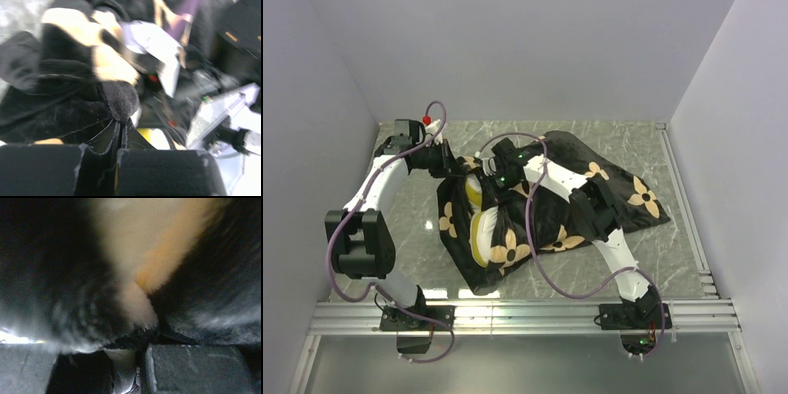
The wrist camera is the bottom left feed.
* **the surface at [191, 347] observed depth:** 1.3 in.
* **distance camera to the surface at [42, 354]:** 1.3 in.
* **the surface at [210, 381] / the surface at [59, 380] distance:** 1.1 in.
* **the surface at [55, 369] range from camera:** 1.2 in.
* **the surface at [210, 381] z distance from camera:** 1.2 in.
